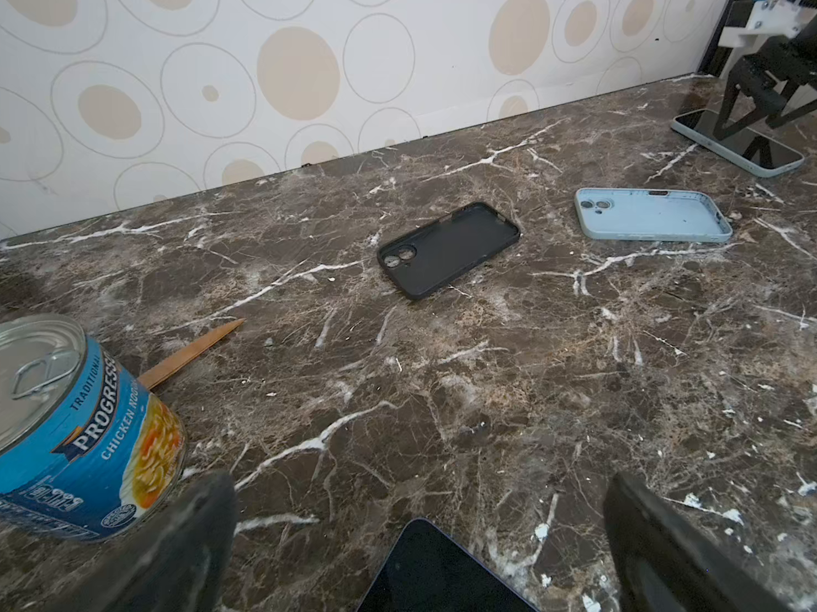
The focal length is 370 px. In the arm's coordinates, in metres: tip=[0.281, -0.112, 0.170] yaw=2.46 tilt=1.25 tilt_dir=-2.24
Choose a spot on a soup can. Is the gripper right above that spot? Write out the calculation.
Soup can: at (38, 431)
Spot straight below the gripper: (430, 593)
Error right in the picture ≈ -0.178 m
Error up in the picture ≈ 0.046 m
Picture right, in the arm's axes = (cos(yaw), sin(yaw)) = (cos(2.46), sin(2.46)) = (-0.777, 0.630)
Picture up, in the arm's axes = (-sin(yaw), cos(yaw)) = (-0.630, -0.777)
Move = error right * picture right + error up * picture up = -0.178 * (-0.777, 0.630) + 0.046 * (-0.630, -0.777) = (0.109, -0.148) m
Target = tip + move = (0.281, -0.112) + (0.109, -0.148) = (0.390, -0.260) m
Length of the move = sqrt(0.109^2 + (-0.148)^2) = 0.184 m
Lined up (within 0.02 m)? 0.184 >= 0.02, so no
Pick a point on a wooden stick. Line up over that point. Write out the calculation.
Wooden stick: at (193, 354)
Spot straight below the gripper: (430, 593)
Error right in the picture ≈ -0.198 m
Error up in the picture ≈ 0.155 m
Picture right, in the arm's axes = (cos(yaw), sin(yaw)) = (cos(2.46), sin(2.46)) = (-0.777, 0.630)
Picture up, in the arm's axes = (-sin(yaw), cos(yaw)) = (-0.630, -0.777)
Move = error right * picture right + error up * picture up = -0.198 * (-0.777, 0.630) + 0.155 * (-0.630, -0.777) = (0.056, -0.245) m
Target = tip + move = (0.281, -0.112) + (0.056, -0.245) = (0.337, -0.357) m
Length of the move = sqrt(0.056^2 + (-0.245)^2) = 0.251 m
Lined up before the move (within 0.02 m)? 0.251 >= 0.02, so no
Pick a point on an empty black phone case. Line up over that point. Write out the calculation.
Empty black phone case: at (448, 248)
Spot straight below the gripper: (430, 593)
Error right in the picture ≈ 0.029 m
Error up in the picture ≈ 0.269 m
Picture right, in the arm's axes = (cos(yaw), sin(yaw)) = (cos(2.46), sin(2.46)) = (-0.777, 0.630)
Picture up, in the arm's axes = (-sin(yaw), cos(yaw)) = (-0.630, -0.777)
Move = error right * picture right + error up * picture up = 0.029 * (-0.777, 0.630) + 0.269 * (-0.630, -0.777) = (-0.192, -0.191) m
Target = tip + move = (0.281, -0.112) + (-0.192, -0.191) = (0.089, -0.303) m
Length of the move = sqrt((-0.192)^2 + (-0.191)^2) = 0.271 m
Lined up before the move (within 0.02 m)? 0.271 >= 0.02, so no
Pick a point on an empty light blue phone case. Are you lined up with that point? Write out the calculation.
Empty light blue phone case: at (651, 215)
Spot straight below the gripper: (430, 593)
Error right in the picture ≈ 0.259 m
Error up in the picture ≈ 0.307 m
Picture right, in the arm's axes = (cos(yaw), sin(yaw)) = (cos(2.46), sin(2.46)) = (-0.777, 0.630)
Picture up, in the arm's axes = (-sin(yaw), cos(yaw)) = (-0.630, -0.777)
Move = error right * picture right + error up * picture up = 0.259 * (-0.777, 0.630) + 0.307 * (-0.630, -0.777) = (-0.395, -0.075) m
Target = tip + move = (0.281, -0.112) + (-0.395, -0.075) = (-0.114, -0.187) m
Length of the move = sqrt((-0.395)^2 + (-0.075)^2) = 0.402 m
Lined up (within 0.02 m)? 0.402 >= 0.02, so no
